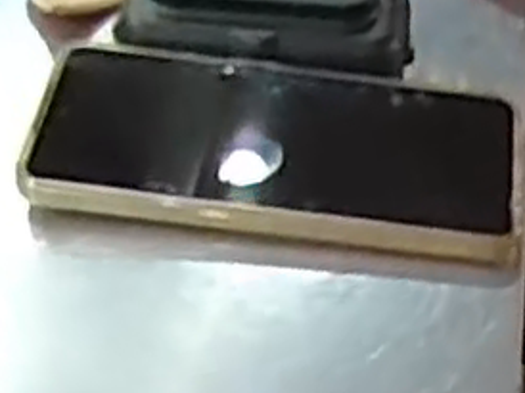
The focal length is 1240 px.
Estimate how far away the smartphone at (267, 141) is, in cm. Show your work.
Edge pixels: (31, 125), (515, 185)
Real size across the view ≈ 16.6 cm
Apparent size = √((515 - 31)² + (185 - 125)²) = 488 px
Depth = focal length × real size / apparent size = 1240 × 16.6 / 488 = 42.2 cm
